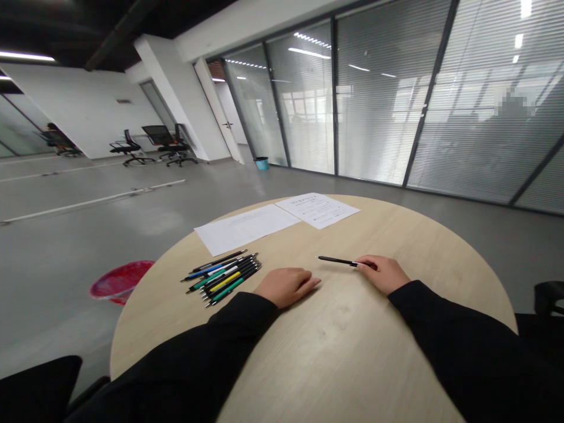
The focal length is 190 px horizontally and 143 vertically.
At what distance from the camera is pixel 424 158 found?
7.649 feet

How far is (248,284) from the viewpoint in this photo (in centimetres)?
45.2

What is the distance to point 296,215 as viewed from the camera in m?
0.72

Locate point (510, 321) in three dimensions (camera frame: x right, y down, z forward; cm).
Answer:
(40.3, 26.3, 24.8)

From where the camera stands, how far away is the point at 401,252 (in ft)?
1.44

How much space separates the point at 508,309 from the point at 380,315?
246 millimetres

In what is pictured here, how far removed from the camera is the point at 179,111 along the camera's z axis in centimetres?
482.7

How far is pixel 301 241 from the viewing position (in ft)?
1.88

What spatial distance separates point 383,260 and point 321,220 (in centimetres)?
32.4

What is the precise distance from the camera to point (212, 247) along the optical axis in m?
0.60

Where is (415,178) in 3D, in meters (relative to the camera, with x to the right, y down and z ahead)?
(1.789, -0.597, 2.196)

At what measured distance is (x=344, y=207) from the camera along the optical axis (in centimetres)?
72.4

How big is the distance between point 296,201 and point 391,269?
22.02 inches

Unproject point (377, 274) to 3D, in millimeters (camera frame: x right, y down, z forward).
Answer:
(190, 169, 340)

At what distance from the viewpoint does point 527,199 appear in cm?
139.2
